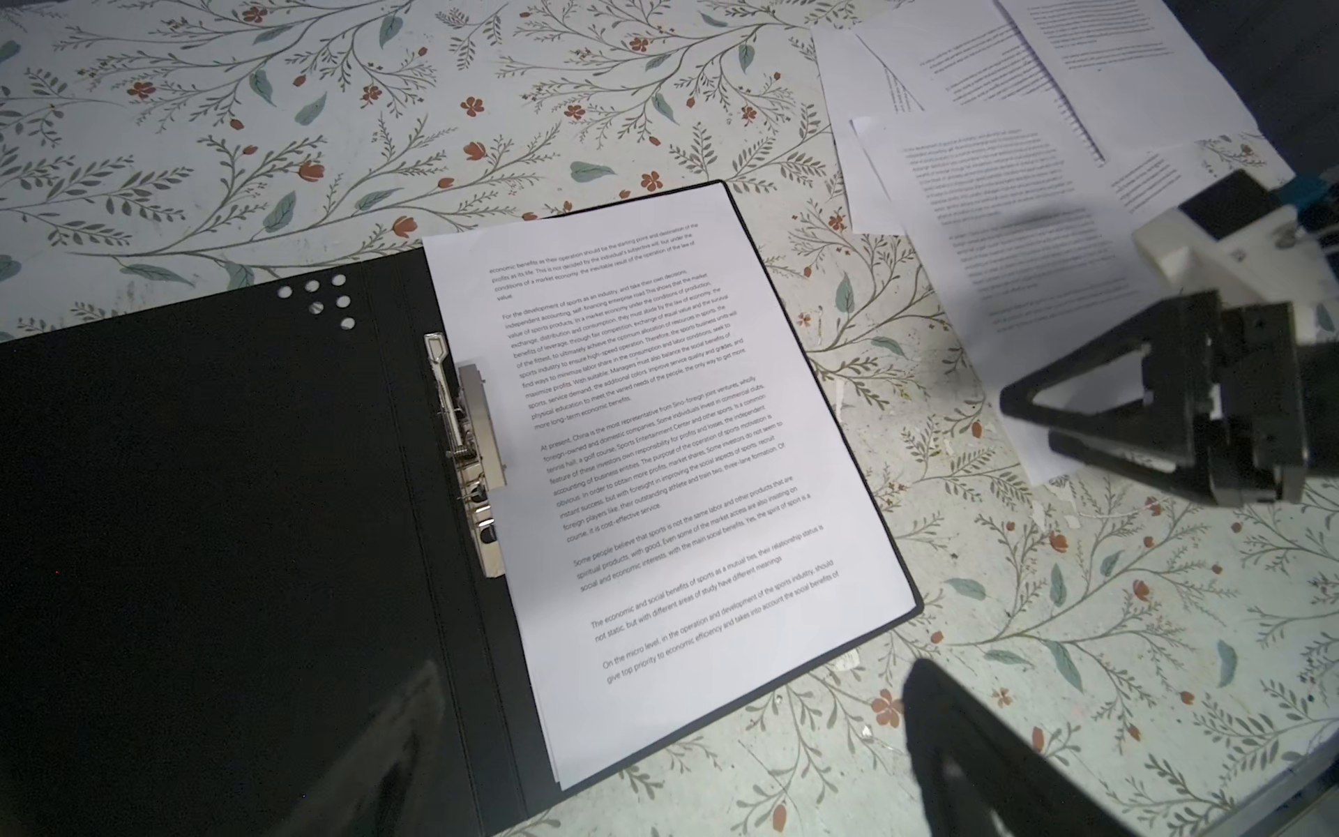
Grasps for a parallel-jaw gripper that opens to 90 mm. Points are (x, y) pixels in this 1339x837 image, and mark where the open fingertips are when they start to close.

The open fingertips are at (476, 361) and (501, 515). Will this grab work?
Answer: Yes

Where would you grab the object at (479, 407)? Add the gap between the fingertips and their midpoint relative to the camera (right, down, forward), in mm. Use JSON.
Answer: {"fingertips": [[457, 444], [517, 426]], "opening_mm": 33, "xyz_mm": [-104, 9, 268]}

